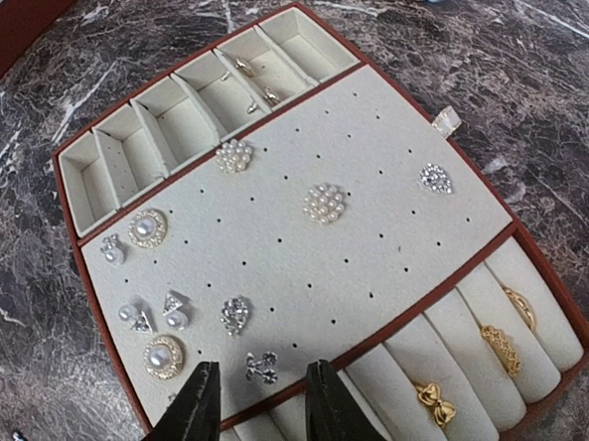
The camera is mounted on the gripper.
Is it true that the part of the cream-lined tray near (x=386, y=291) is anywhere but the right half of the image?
No
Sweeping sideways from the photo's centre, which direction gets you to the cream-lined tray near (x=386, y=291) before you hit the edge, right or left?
Right
